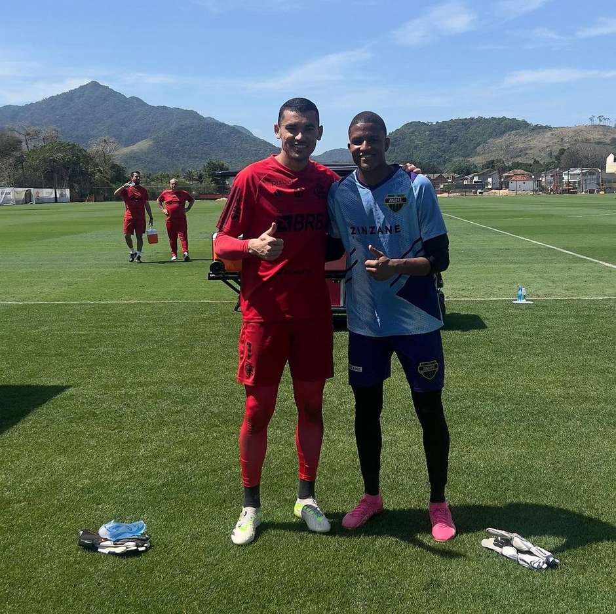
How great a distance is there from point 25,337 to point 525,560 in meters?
6.34

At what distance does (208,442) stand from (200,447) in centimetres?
8

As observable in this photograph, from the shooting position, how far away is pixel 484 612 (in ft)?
8.94

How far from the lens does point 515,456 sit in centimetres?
423

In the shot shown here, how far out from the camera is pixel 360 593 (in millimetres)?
2850

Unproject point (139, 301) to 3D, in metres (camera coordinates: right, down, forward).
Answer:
(-2.53, -0.08, 10.03)

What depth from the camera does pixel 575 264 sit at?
44.4ft

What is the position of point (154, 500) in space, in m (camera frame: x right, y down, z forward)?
(-0.85, 1.07, 3.71)

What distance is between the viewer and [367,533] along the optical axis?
3363 mm

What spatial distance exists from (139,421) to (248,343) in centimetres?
196

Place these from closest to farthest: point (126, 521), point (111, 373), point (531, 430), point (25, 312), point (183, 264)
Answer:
1. point (126, 521)
2. point (531, 430)
3. point (111, 373)
4. point (25, 312)
5. point (183, 264)

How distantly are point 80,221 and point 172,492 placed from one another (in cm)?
3143

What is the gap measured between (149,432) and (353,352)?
198 cm

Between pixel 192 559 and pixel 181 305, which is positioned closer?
pixel 192 559

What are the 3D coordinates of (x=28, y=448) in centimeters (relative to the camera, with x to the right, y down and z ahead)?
(-185, 94, 443)

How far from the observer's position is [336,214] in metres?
3.31

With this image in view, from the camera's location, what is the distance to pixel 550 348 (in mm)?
6852

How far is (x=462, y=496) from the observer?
3.74m

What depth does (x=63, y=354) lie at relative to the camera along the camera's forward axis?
22.7ft

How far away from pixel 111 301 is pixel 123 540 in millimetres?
7241

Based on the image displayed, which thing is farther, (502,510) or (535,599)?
(502,510)

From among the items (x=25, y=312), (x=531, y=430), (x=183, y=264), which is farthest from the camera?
(x=183, y=264)
